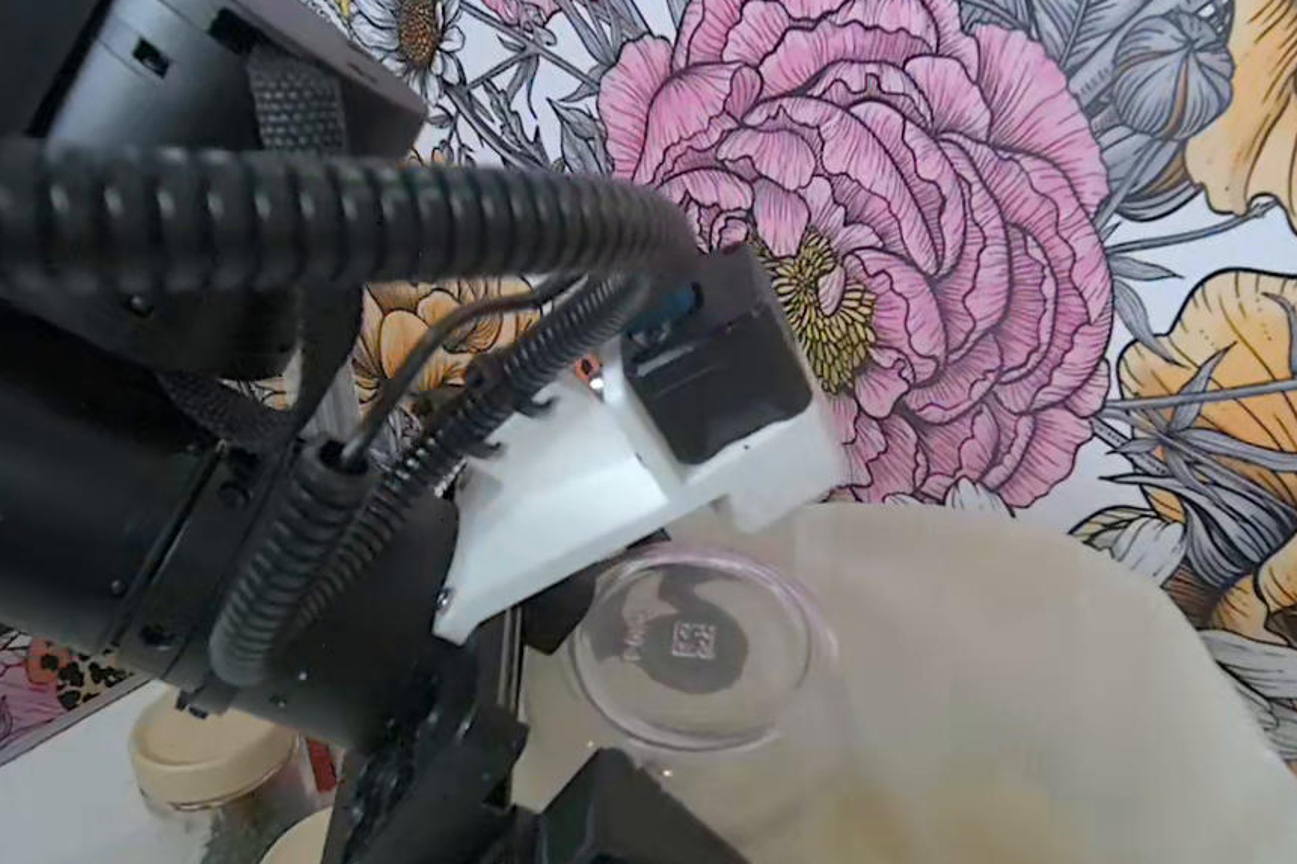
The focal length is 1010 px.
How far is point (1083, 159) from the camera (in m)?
0.476
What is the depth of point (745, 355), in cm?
19.9
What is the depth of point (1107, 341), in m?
0.501
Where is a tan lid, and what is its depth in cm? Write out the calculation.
Pixel: (196, 757)
Edges: (131, 736), (265, 777)
Apparent size = sqrt((265 - 131)^2 + (777 - 736)^2) = 140 px
True size ≈ 7.2 cm
Depth = focal length * true size / apparent size = 1010 * 7.2 / 140 = 51.9 cm
